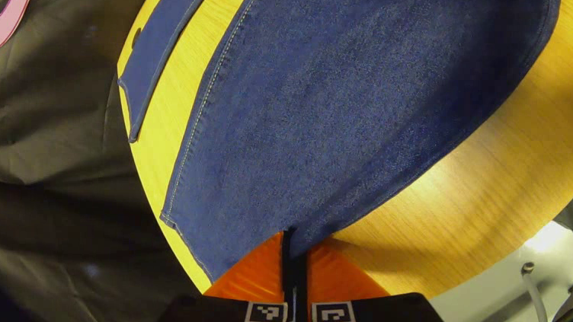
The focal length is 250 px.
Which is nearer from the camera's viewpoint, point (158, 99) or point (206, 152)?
point (206, 152)

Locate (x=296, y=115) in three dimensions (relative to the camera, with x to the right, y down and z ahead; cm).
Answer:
(0.6, -3.0, 14.1)

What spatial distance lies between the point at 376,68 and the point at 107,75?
75.5 centimetres

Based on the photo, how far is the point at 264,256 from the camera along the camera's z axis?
115mm

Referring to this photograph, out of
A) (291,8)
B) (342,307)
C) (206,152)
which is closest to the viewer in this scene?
(342,307)

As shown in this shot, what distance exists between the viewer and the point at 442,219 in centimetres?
9.5

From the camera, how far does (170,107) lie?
0.261 m

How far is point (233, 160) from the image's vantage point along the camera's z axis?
7.07 inches

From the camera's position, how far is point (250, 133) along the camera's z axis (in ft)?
0.547

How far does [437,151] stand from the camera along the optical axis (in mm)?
93

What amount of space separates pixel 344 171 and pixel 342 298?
0.071m

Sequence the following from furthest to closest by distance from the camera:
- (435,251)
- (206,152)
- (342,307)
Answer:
(206,152)
(435,251)
(342,307)

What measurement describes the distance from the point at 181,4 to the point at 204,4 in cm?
6.9

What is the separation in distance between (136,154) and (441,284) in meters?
0.429

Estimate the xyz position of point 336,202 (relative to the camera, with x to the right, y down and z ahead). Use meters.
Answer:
(0.026, 0.026, 0.127)

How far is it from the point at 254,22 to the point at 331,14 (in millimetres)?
69

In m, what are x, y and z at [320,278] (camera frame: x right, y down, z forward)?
(0.014, 0.059, 0.094)

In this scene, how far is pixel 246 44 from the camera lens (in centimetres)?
16.6

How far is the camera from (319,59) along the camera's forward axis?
12.8cm

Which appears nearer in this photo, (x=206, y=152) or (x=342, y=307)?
(x=342, y=307)

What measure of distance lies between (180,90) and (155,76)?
92mm

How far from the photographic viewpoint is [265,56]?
155 mm

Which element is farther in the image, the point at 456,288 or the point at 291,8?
the point at 291,8
